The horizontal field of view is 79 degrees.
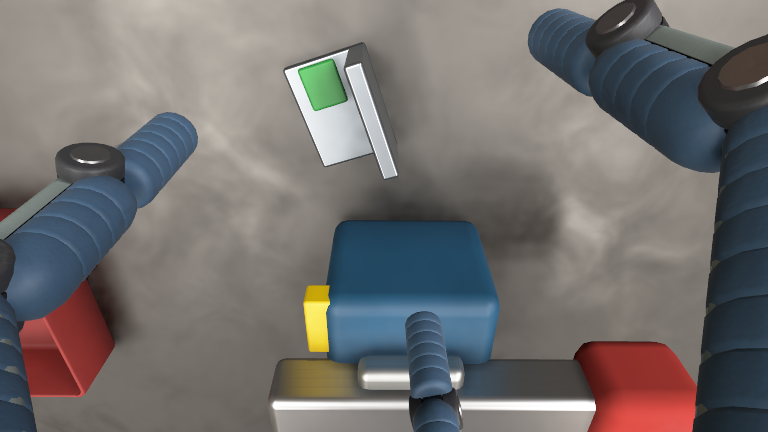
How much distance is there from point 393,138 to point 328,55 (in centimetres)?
5.9

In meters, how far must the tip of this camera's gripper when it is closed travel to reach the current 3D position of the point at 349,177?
0.144

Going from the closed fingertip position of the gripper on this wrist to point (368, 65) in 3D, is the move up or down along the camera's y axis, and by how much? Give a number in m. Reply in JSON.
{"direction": "up", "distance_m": 0.068}

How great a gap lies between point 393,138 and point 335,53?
5.8 centimetres

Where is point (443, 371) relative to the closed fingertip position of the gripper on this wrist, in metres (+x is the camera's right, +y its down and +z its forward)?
(0.023, 0.070, 0.008)

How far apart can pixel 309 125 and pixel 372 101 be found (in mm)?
63

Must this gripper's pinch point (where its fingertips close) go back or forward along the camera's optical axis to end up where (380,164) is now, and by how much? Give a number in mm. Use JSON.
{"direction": "forward", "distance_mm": 86}

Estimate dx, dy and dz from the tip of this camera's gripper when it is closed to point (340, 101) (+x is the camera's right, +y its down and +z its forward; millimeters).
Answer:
(-25, -55, 104)

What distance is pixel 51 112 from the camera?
284 mm

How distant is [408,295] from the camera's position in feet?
0.837

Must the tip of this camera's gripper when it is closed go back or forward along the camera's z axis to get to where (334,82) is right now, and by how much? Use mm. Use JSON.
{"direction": "forward", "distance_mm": 98}

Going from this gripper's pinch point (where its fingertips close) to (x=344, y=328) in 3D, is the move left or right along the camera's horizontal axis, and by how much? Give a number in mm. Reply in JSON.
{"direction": "left", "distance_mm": 21}

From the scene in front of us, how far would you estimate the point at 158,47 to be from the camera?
0.865ft

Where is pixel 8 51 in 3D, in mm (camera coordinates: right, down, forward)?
(-214, -94, 265)

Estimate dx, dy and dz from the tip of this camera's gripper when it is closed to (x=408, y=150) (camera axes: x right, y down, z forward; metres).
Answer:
(0.016, -0.030, 0.131)

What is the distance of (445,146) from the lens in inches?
11.68

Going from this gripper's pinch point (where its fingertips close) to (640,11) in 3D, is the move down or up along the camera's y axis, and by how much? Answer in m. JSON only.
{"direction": "up", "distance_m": 0.030}

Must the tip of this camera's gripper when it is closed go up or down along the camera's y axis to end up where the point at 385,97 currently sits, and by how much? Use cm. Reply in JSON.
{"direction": "up", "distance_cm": 5.9}

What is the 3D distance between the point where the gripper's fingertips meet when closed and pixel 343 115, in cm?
12.5

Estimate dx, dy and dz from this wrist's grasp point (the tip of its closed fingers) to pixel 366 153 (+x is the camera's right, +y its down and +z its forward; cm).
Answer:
(-1.1, -2.7, 12.6)
